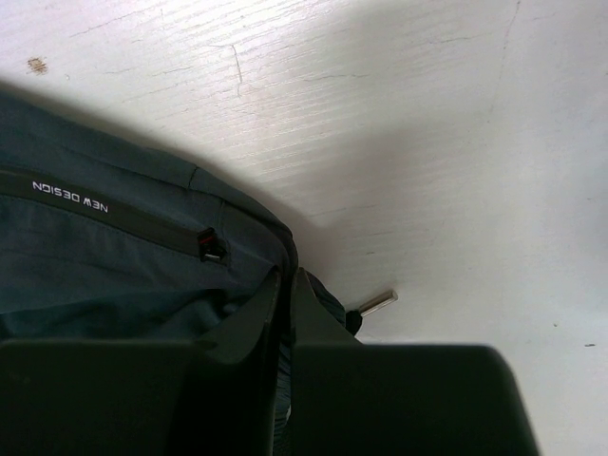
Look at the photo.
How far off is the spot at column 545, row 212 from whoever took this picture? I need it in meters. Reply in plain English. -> In camera coordinates, the spot at column 545, row 212 has a depth of 0.143 m.
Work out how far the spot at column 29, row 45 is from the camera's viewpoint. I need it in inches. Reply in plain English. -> The distance between the lens and the spot at column 29, row 45 is 5.0 in.
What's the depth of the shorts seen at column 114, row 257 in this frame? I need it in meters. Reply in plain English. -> From the lens, the shorts seen at column 114, row 257 is about 0.157 m away.
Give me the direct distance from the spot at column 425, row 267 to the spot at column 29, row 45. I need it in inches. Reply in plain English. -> The spot at column 425, row 267 and the spot at column 29, row 45 are 6.8 in apart.
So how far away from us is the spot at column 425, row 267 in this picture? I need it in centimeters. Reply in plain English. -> The distance between the lens and the spot at column 425, row 267 is 16.2 cm.
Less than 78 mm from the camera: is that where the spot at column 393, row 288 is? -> Nope
